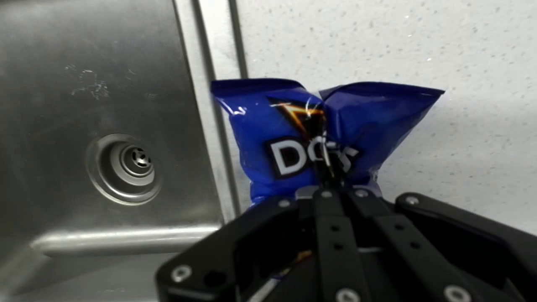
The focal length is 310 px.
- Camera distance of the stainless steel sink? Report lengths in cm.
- approximately 48.3cm
